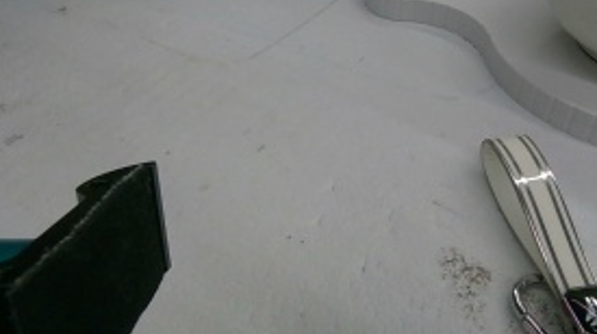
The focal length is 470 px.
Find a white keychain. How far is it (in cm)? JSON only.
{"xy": [522, 181], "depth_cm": 17.4}
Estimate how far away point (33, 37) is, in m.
0.307
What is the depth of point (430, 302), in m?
0.161
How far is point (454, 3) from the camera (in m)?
0.285
